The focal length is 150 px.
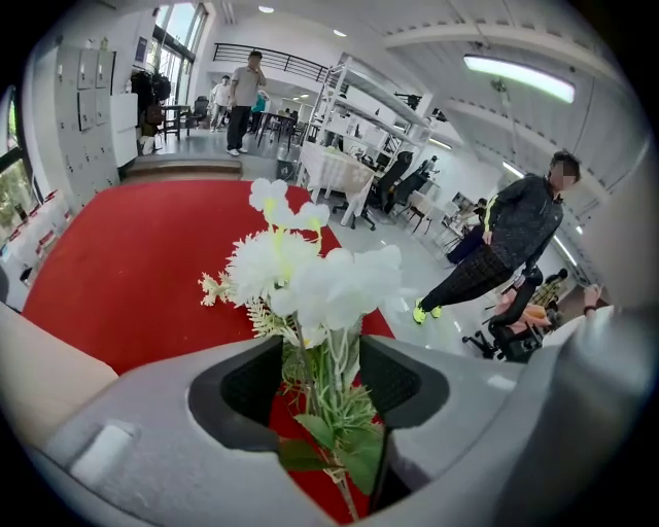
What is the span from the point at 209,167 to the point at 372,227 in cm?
248.8

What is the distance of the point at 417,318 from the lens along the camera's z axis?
1309 millimetres

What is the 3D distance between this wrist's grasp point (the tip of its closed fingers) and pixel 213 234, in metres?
0.227

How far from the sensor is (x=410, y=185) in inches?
83.54

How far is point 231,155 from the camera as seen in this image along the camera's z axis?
2.069m

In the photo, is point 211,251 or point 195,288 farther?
point 211,251

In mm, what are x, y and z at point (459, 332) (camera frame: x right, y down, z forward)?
(1568, 842, 1390)

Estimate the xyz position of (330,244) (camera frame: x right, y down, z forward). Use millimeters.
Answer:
(9, -32, 293)

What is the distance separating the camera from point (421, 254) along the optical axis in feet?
7.517

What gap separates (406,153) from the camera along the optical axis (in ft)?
5.186

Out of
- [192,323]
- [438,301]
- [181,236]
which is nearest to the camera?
[192,323]

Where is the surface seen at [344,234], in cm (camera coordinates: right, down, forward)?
(22.8, -32.6, 185.1)

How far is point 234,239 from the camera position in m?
0.218

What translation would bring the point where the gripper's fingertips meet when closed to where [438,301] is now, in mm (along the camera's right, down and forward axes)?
(995, 304, 1079)

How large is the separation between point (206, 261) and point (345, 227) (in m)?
1.885

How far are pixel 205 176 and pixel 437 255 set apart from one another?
13.097 feet

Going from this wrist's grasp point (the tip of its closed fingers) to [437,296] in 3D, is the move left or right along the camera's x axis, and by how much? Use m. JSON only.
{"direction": "right", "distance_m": 0.983}

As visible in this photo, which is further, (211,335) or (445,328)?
(445,328)

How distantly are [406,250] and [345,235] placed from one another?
1031 millimetres

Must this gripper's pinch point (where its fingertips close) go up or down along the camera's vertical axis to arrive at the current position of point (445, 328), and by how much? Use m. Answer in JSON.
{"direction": "down", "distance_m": 0.685}

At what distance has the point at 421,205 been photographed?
8.636 ft

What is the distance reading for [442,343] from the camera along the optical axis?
4.008 feet

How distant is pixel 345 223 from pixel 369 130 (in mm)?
1575

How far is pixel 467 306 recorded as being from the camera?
1.823 m

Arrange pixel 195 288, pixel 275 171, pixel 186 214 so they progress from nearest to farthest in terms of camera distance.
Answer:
1. pixel 195 288
2. pixel 186 214
3. pixel 275 171

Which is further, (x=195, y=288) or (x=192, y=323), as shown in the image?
(x=195, y=288)

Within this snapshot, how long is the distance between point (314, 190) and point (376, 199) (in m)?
0.951
